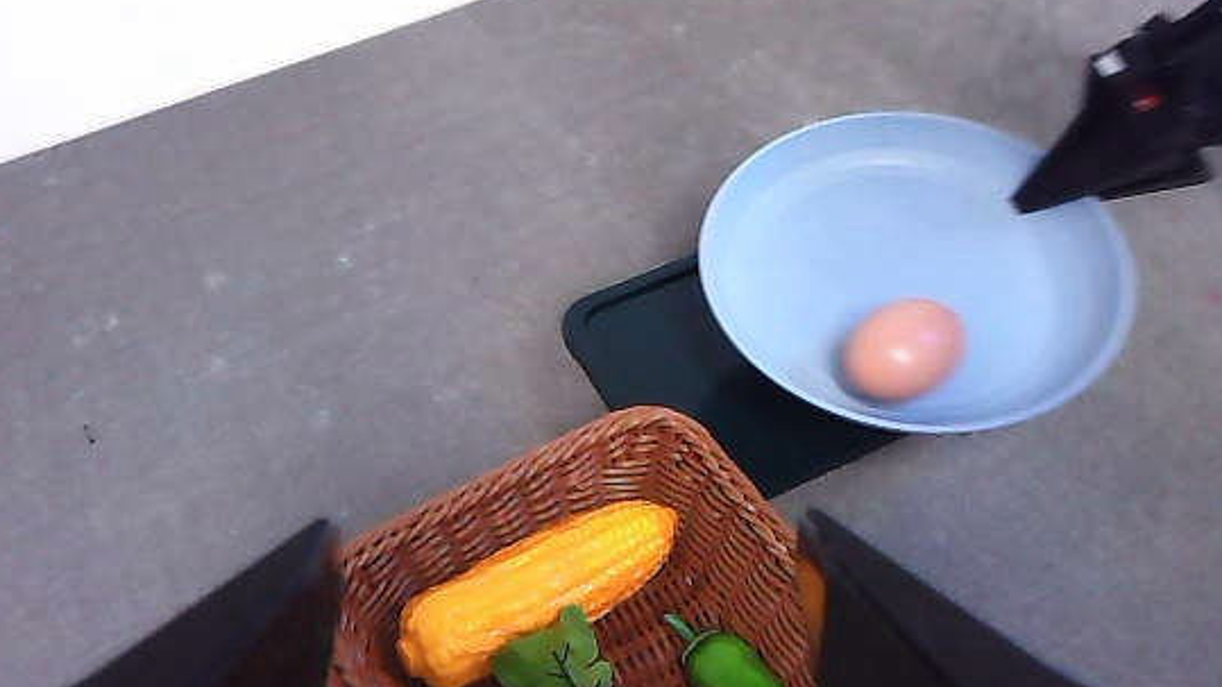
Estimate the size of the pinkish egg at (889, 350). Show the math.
Actual size ≈ 5.7 cm
Edge pixels: (844, 350), (962, 350)
Size in pixels = 962 - 844 = 118 px
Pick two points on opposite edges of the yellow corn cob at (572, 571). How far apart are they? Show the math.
Actual size ≈ 13.8 cm
Edge pixels: (401, 659), (676, 519)
Size in pixels = √((676 - 401)² + (659 - 519)²) = 309 px
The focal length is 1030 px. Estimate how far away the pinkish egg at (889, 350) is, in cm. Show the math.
Distance = focal length · actual size / size in pixels = 1030 · 5.7 / 118 = 49.8 cm
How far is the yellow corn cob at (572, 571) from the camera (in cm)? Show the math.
Distance = focal length · actual size / size in pixels = 1030 · 13.8 / 309 = 46.0 cm
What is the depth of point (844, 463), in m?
0.542
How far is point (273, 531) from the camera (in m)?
0.539
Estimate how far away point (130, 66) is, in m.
0.762
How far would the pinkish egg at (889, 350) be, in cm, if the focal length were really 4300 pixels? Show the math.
Distance = focal length · actual size / size in pixels = 4300 · 5.7 / 118 = 207.7 cm
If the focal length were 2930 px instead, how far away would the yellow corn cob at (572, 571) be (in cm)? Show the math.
Distance = focal length · actual size / size in pixels = 2930 · 13.8 / 309 = 130.9 cm
